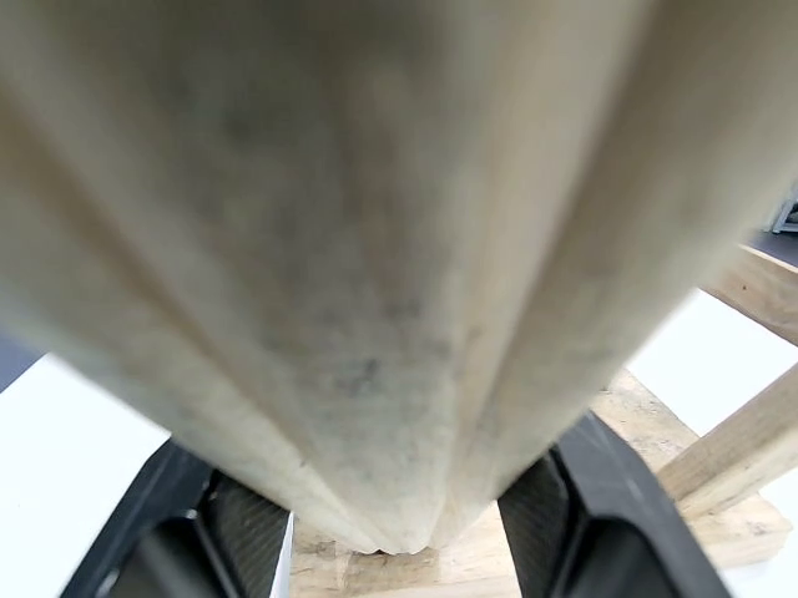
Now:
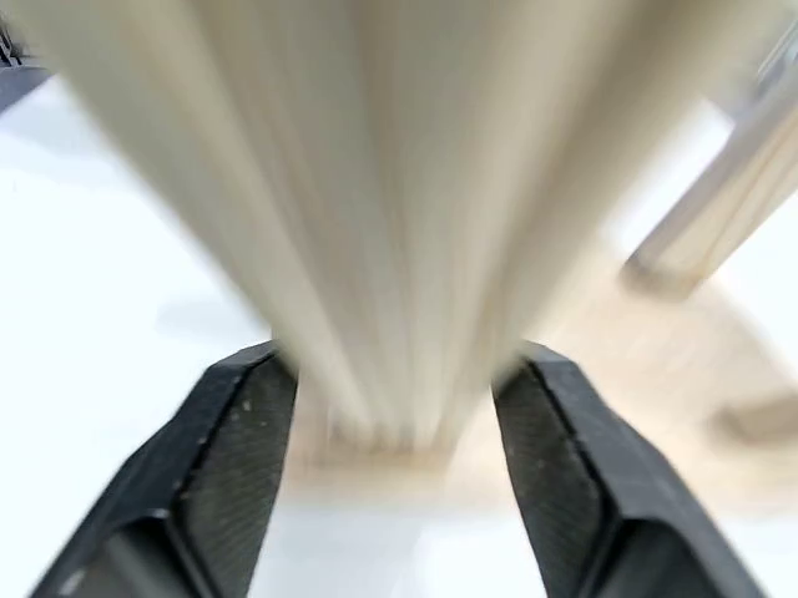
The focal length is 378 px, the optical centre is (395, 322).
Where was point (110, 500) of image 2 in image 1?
on the gripper
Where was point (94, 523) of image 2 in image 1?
on the gripper
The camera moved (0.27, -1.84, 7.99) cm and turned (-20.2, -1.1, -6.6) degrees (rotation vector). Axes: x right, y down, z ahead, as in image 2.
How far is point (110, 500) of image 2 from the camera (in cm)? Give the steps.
In image 1: it moves with the camera, so can't triangulate
Estimated depth ≈ 5.7 cm
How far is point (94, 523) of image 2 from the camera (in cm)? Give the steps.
In image 1: it moves with the camera, so can't triangulate
Estimated depth ≈ 5.7 cm
